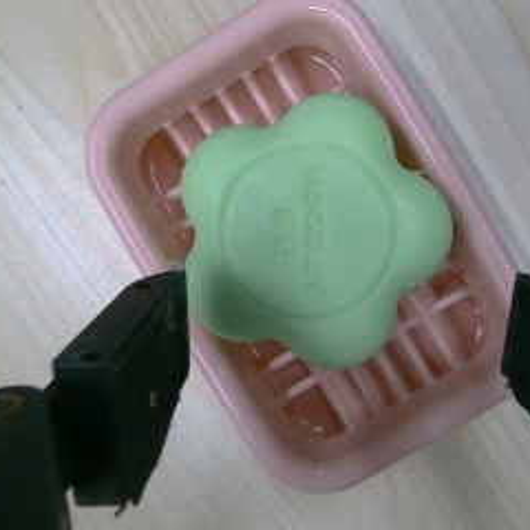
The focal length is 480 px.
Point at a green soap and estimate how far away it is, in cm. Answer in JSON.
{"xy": [325, 226], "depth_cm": 10.5}
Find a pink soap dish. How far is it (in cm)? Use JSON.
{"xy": [330, 422], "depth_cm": 14.5}
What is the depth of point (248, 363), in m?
0.13
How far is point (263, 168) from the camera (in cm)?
10.5
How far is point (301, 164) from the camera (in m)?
0.10
